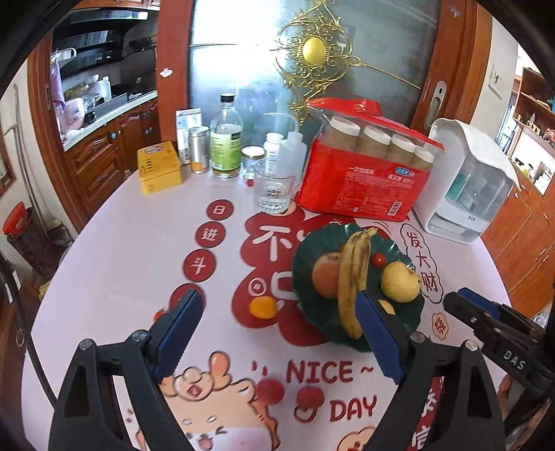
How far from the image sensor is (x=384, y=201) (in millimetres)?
409

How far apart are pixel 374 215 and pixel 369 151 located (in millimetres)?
159

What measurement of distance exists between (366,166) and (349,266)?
0.21 metres

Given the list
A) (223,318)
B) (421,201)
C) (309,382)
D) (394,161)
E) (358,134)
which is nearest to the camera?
(309,382)

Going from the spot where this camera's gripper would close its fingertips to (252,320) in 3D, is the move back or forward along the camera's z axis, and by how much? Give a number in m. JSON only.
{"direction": "forward", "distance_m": 0.142}

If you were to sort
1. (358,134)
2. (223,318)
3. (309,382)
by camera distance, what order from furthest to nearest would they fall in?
1. (358,134)
2. (223,318)
3. (309,382)

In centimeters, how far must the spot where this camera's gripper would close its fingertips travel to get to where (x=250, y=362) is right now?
16.3

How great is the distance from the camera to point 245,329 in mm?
262

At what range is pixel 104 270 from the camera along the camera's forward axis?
27.7 cm

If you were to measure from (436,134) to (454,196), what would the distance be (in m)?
0.16

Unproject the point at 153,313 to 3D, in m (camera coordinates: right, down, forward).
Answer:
(-0.174, 0.110, 0.252)

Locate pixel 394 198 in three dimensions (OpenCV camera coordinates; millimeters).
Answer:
(254, -79, 404)

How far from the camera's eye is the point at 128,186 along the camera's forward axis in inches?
17.09

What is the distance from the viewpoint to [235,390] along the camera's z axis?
8.03 inches

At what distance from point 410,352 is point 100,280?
0.40 metres

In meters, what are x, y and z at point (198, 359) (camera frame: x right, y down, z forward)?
(-0.099, 0.156, 0.224)

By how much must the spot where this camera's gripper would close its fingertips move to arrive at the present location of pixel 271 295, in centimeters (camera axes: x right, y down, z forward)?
(-0.8, 5.2, 17.2)

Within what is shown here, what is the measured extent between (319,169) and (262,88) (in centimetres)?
27.6

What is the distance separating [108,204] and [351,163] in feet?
1.74

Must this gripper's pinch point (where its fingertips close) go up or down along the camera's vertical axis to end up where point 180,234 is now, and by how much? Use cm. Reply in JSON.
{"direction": "up", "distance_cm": 3.6}

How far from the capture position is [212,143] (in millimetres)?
428

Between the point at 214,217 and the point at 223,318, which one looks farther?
the point at 214,217

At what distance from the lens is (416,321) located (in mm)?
264

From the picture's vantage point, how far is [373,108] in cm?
31.2

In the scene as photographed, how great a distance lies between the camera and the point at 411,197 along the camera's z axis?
40.2cm

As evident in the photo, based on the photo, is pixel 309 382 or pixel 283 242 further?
pixel 283 242
